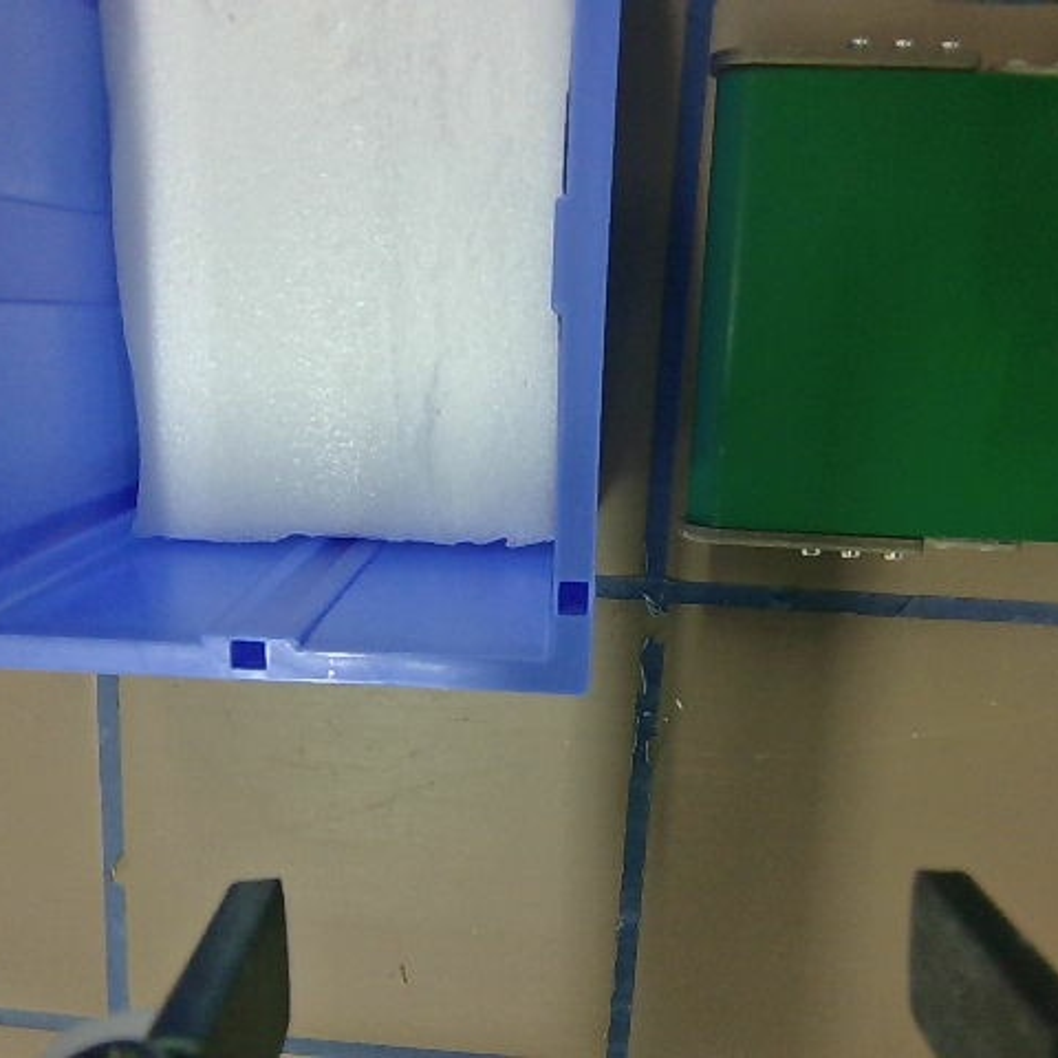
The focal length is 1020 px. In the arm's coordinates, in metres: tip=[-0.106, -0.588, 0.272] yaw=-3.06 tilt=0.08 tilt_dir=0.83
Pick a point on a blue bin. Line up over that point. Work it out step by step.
Blue bin: at (36, 578)
Going straight down, the gripper lands at: (583, 652)
Error right in the picture ≈ -0.184 m
Error up in the picture ≈ 0.015 m
Picture right, in the arm's axes = (cos(yaw), sin(yaw)) = (cos(-3.06), sin(-3.06)) = (-0.997, -0.082)
Picture up, in the arm's axes = (-sin(yaw), cos(yaw)) = (0.082, -0.997)
Move = error right × picture right + error up × picture up = -0.184 × (-0.997, -0.082) + 0.015 × (0.082, -0.997) = (0.185, 0.000) m
Target = tip + move = (-0.106, -0.588) + (0.185, 0.000) = (0.079, -0.588) m
Length of the move = √(0.185² + 0.000²) = 0.185 m
Lined up before the move (within 0.02 m)? 0.185 ≥ 0.02, so no
